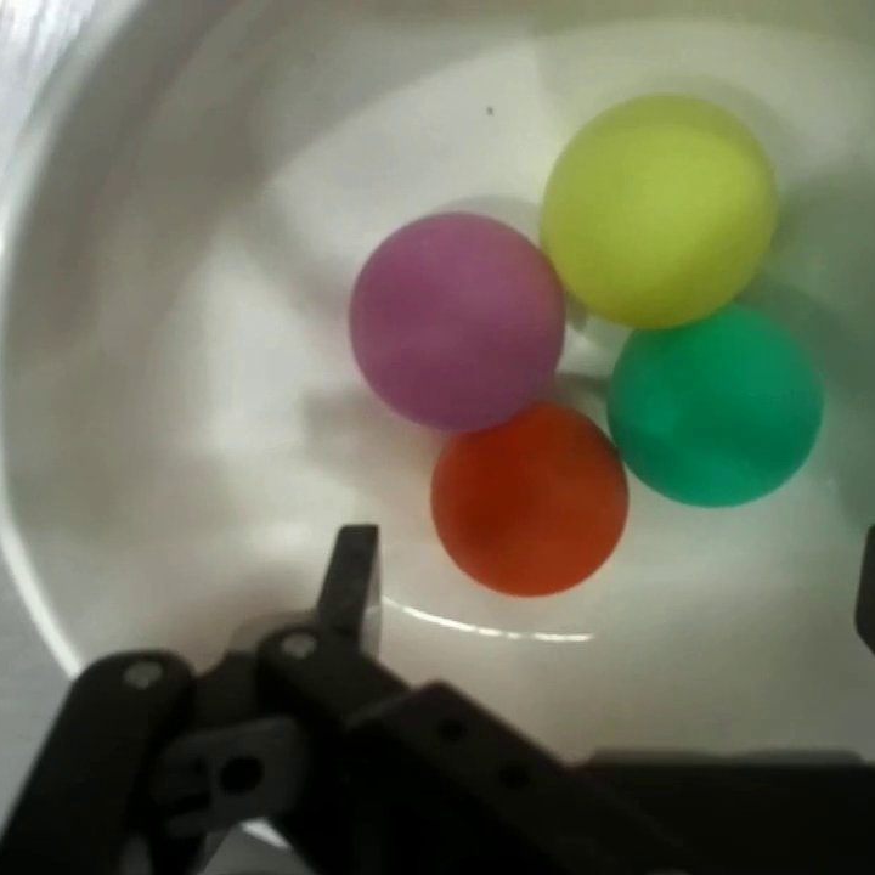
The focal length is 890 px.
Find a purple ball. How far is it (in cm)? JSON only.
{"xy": [458, 293], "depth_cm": 16.9}
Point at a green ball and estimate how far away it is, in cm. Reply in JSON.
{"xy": [717, 393], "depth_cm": 17.0}
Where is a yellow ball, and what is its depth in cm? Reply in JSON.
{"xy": [659, 202], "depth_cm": 15.7}
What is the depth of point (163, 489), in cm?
17.1
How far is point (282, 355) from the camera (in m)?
0.185
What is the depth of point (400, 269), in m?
0.171
